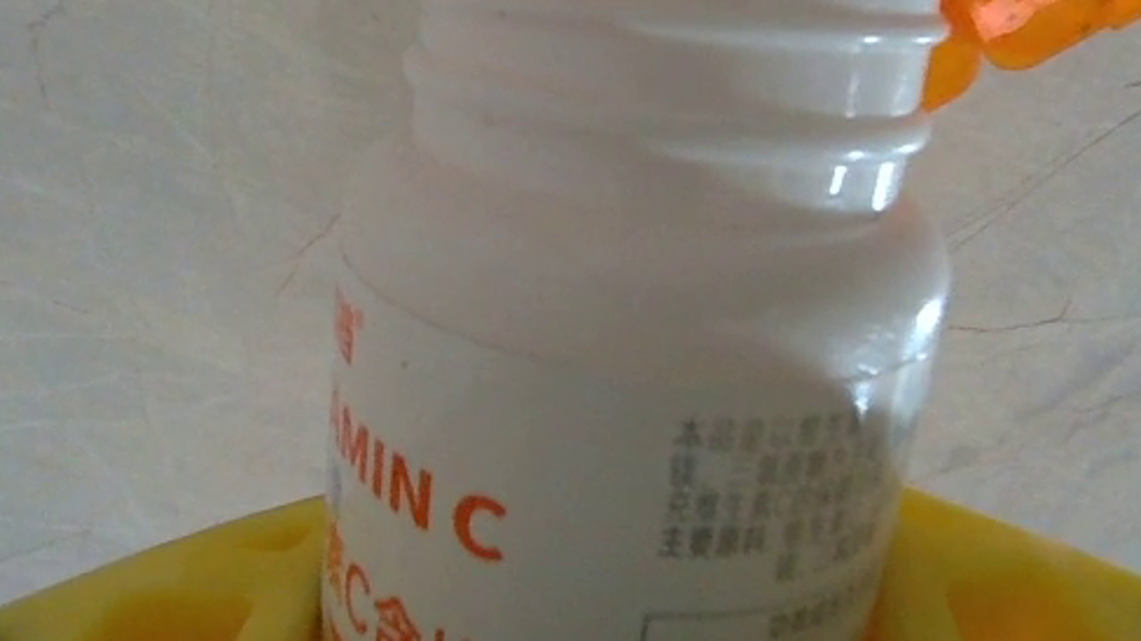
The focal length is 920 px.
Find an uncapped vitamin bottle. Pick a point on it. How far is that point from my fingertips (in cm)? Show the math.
Where the fingertips would meet: at (579, 533), depth ≈ 9.3 cm
Uncapped vitamin bottle: at (646, 324), depth ≈ 5.8 cm
Forward = object depth - fingertip depth = 5.8 - 9.3 = -3.5 cm
Right of the fingertips ≈ 0.4 cm
Down from the fingertips ≈ -2.6 cm
Distance = sqrt(forward^2 + right^2 + down^2) = sqrt((-3.5)^2 + 0.4^2 + (-2.6)^2) = 4.4 cm
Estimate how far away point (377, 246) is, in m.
0.065
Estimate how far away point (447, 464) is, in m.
0.062
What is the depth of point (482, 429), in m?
0.061
